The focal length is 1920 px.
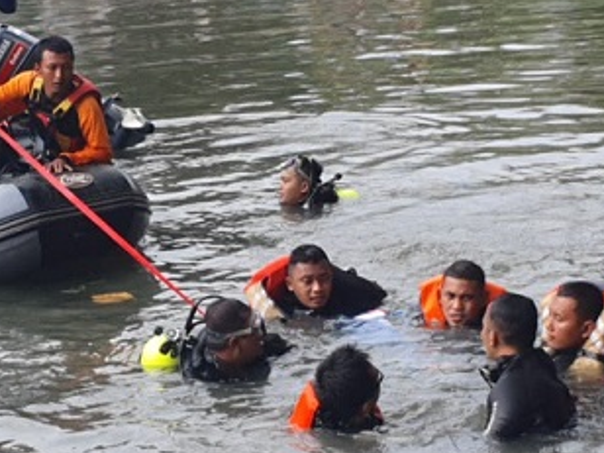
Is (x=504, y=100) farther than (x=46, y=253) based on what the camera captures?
Yes

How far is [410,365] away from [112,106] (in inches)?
250

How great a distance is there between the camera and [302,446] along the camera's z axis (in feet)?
27.9

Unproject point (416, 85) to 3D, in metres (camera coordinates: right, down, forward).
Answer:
(1.03, -1.27, 17.24)

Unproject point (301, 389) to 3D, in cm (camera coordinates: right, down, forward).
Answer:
(0, 79, 932)

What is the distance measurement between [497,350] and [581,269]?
9.08 ft

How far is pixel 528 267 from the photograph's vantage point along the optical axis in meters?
11.0

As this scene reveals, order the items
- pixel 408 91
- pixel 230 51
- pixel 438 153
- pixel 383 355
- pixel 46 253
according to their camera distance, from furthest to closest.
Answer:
pixel 230 51, pixel 408 91, pixel 438 153, pixel 46 253, pixel 383 355

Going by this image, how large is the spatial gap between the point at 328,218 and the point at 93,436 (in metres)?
3.96

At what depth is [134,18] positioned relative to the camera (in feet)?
77.6

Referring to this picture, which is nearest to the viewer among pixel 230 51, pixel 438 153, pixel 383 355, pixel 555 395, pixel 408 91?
pixel 555 395

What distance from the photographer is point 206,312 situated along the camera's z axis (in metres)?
9.30

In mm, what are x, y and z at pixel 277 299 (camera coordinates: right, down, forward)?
(-131, 387, 10240)

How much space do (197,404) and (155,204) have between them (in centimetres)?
449

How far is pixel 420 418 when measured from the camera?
344 inches

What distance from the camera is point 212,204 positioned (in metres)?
13.4

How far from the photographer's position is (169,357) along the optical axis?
965 cm

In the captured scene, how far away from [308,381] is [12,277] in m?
3.38

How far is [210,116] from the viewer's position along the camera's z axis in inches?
659

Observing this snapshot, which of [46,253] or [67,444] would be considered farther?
[46,253]

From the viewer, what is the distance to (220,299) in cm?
940

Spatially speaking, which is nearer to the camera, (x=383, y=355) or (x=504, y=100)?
(x=383, y=355)

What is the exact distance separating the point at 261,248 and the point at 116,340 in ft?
5.87
